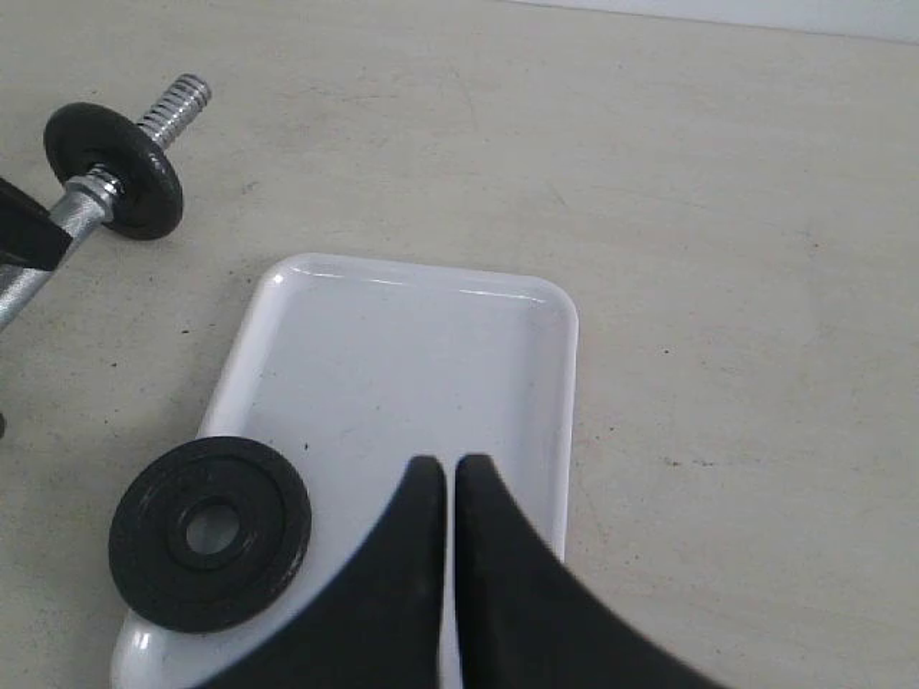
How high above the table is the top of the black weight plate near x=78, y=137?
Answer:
approx. 4.1 inches
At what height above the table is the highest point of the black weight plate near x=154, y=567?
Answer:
approx. 1.0 inches
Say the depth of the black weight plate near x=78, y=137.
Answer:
approx. 15.4 inches
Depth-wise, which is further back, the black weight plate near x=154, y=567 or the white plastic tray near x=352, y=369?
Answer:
the white plastic tray
